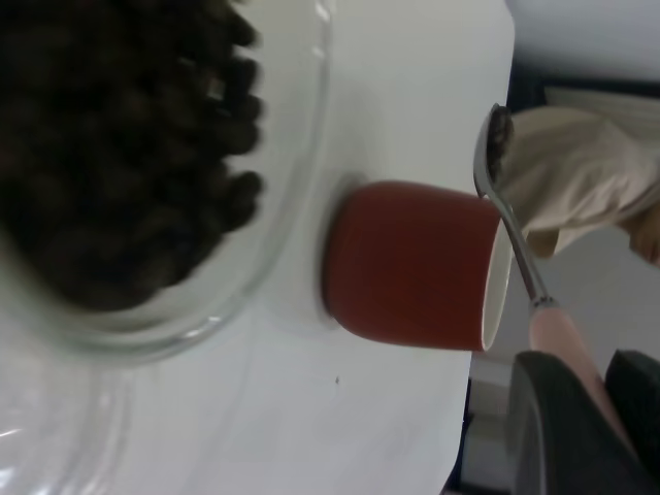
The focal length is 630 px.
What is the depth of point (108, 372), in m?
0.200
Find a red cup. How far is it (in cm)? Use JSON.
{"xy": [418, 258], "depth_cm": 30.7}
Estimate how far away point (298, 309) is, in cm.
32.0
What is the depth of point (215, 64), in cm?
10.5
